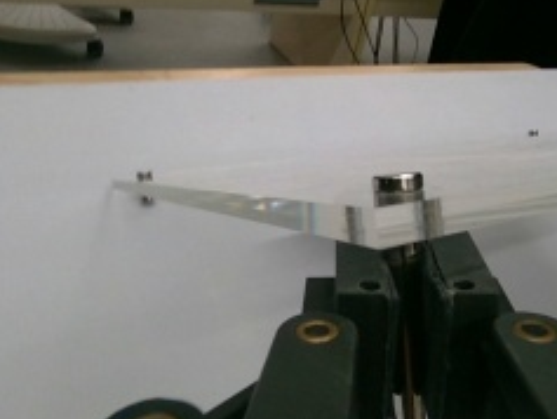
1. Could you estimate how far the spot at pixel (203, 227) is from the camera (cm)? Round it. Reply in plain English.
The camera is separated from the spot at pixel (203, 227) by 27 cm.
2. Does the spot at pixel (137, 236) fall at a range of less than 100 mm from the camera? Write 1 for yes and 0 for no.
0
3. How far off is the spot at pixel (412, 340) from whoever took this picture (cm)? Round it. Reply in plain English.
The depth of the spot at pixel (412, 340) is 9 cm.
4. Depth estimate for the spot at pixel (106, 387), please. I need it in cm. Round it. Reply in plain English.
From the viewpoint of this photo, the spot at pixel (106, 387) is 19 cm away.
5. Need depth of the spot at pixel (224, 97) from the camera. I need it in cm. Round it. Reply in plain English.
The spot at pixel (224, 97) appears at a camera distance of 39 cm.
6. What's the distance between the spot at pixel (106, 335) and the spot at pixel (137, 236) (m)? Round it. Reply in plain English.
Going straight from the spot at pixel (106, 335) to the spot at pixel (137, 236) covers 0.06 m.
